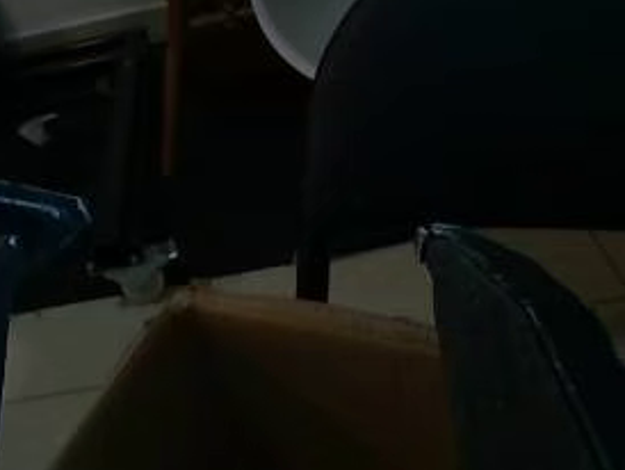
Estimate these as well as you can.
**Give me the depth of point [496, 44].
(a) 21.6 centimetres
(b) 51.2 centimetres
(c) 33.3 centimetres
(d) 78.9 centimetres**
b

**How long would a straight line from point [571, 58] to point [496, 44] be?
(a) 25.3 centimetres
(b) 13.5 centimetres
(c) 3.8 centimetres
(d) 7.2 centimetres**
c

**Depth to point [452, 80], please.
(a) 207.7 centimetres
(b) 82.8 centimetres
(c) 52.3 centimetres
(d) 131.1 centimetres**
c

**Need depth of point [550, 300] from the camera.
(a) 9.4 centimetres
(b) 13.6 centimetres
(c) 6.5 centimetres**
a

**Am I right that point [512, 347] is closer to the camera than point [402, 87], or not?
(a) Yes
(b) No**
a

**Any idea how far point [117, 418] is from point [512, 347]?
(a) 39.1 centimetres
(b) 162.3 centimetres
(c) 101.0 centimetres
(d) 62.9 centimetres**
a

**Can you measure point [402, 87] to point [452, 80]?
(a) 2.8 centimetres
(b) 1.6 centimetres
(c) 0.9 centimetres
(d) 4.8 centimetres**
a

**What depth would a depth sensor at the camera report for point [117, 418]?
(a) 26.7 centimetres
(b) 15.5 centimetres
(c) 45.9 centimetres**
c

